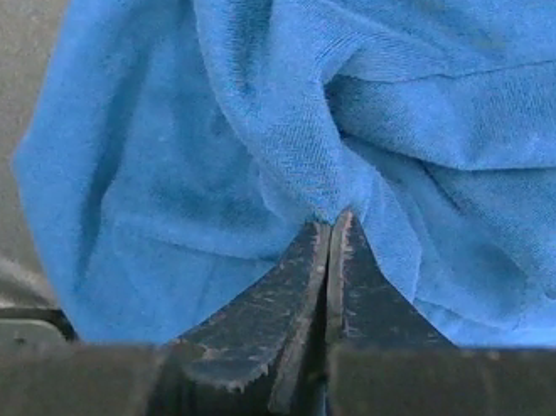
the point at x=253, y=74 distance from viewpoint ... 15.7cm
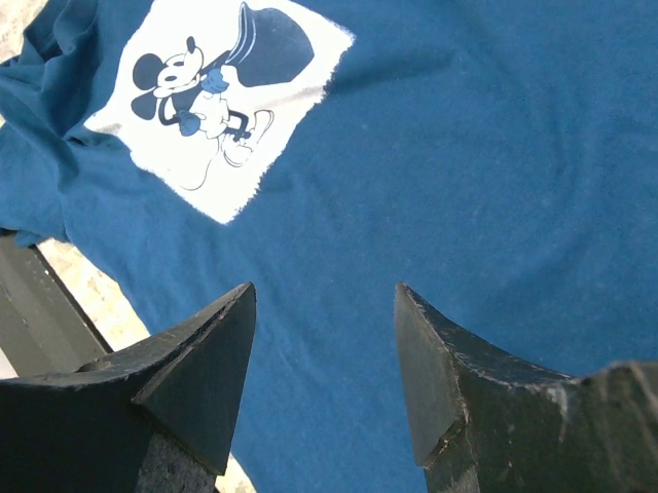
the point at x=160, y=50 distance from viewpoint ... 31.8cm
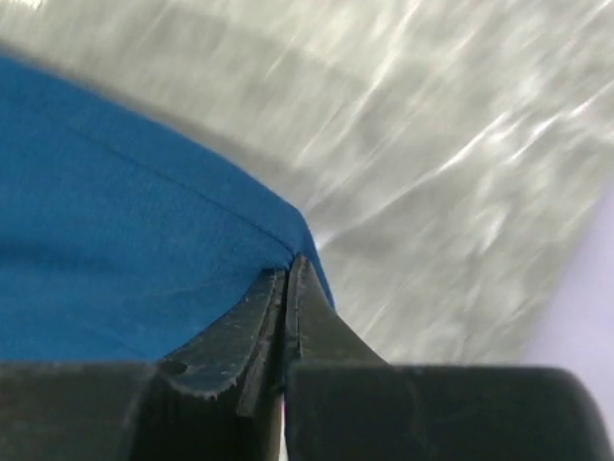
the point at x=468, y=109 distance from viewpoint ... 28.3cm
